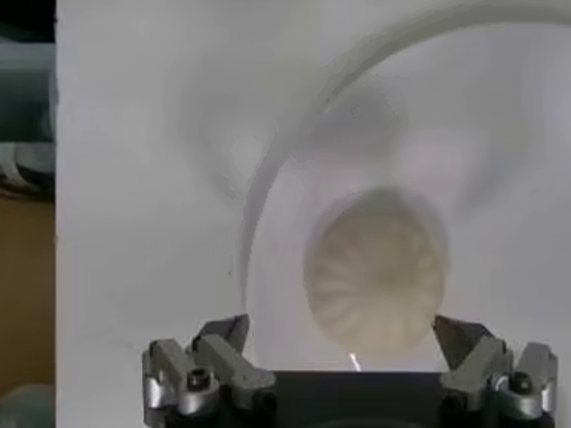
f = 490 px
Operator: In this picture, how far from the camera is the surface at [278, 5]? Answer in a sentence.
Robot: The picture puts the surface at [278, 5] at a depth of 12.0 inches.
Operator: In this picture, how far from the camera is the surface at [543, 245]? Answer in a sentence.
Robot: The picture puts the surface at [543, 245] at a depth of 11.4 inches.
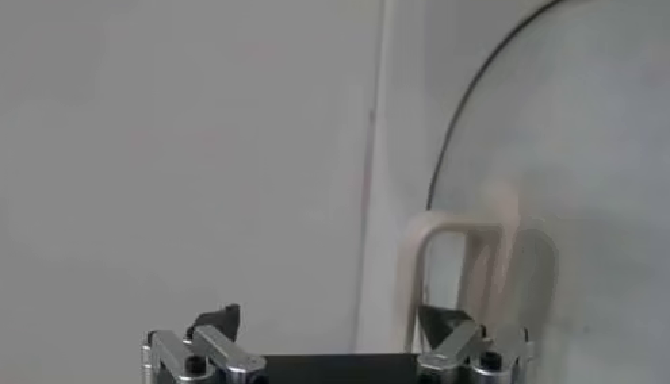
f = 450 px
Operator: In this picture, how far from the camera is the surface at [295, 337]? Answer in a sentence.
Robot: The picture puts the surface at [295, 337] at a depth of 22.9 inches.
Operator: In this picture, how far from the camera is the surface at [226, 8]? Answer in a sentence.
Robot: The picture puts the surface at [226, 8] at a depth of 20.5 inches.
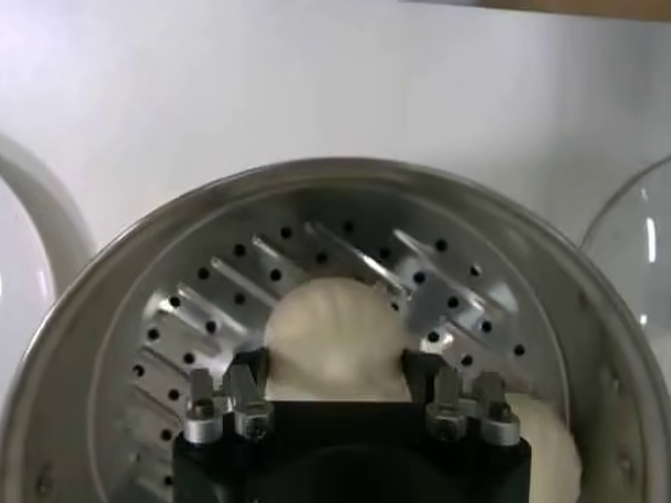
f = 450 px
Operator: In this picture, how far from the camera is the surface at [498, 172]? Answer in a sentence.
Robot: The picture puts the surface at [498, 172] at a depth of 16.1 inches.
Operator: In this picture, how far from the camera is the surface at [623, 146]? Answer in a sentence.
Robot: The picture puts the surface at [623, 146] at a depth of 16.3 inches.
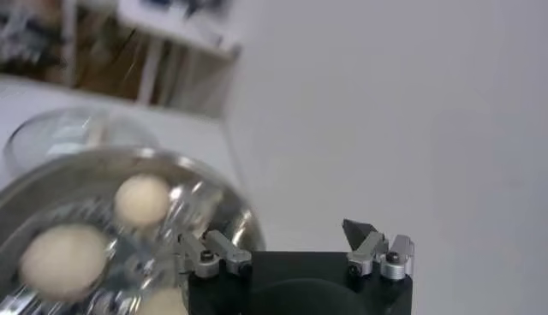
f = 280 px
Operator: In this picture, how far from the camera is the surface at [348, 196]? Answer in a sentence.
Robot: The picture puts the surface at [348, 196] at a depth of 18.1 inches.
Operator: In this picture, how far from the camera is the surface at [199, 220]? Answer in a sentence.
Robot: The picture puts the surface at [199, 220] at a depth of 17.7 inches.
